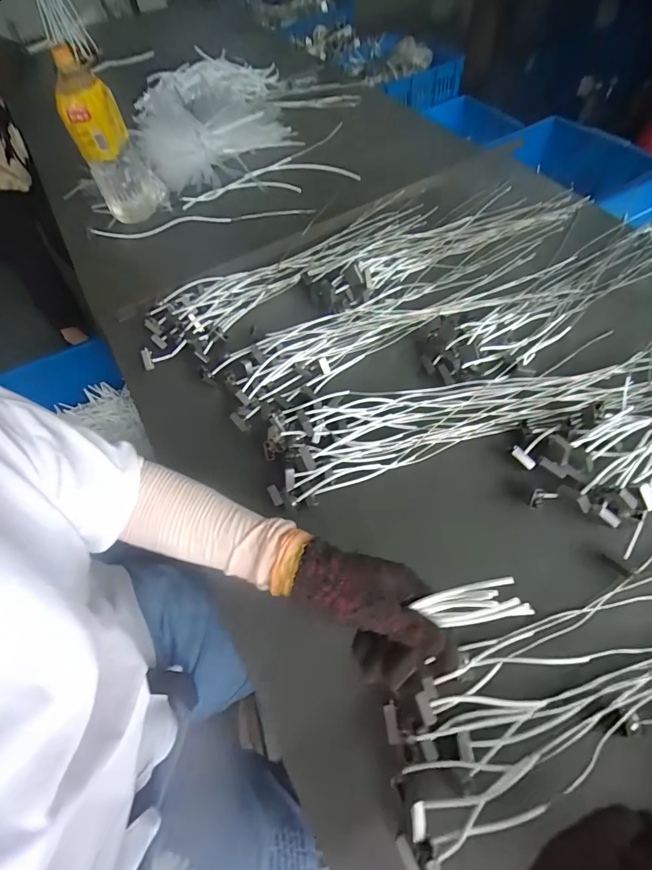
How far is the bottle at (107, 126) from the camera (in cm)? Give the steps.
Edges: (53, 46), (146, 221)
True span: about 37.0 cm
Apparent span = sqrt((146 - 53)^2 + (221 - 46)^2) = 198 px
Focal length: about 410 px
Depth = focal length * true span / apparent span = 410 * 37.0 / 198 = 76.6 cm
